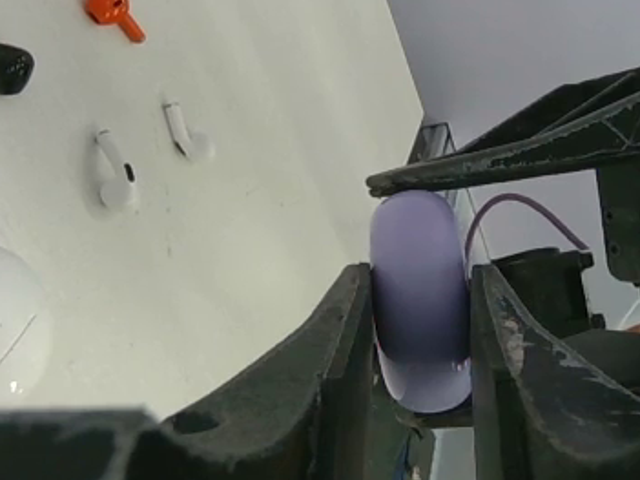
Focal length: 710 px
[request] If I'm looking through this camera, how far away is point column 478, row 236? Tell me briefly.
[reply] Estimated at 35 inches.
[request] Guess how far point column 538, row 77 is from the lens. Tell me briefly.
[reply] Somewhere near 30 inches.
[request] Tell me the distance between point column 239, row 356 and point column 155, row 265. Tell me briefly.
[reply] About 3 inches.
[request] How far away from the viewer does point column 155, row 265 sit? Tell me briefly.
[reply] Around 12 inches.
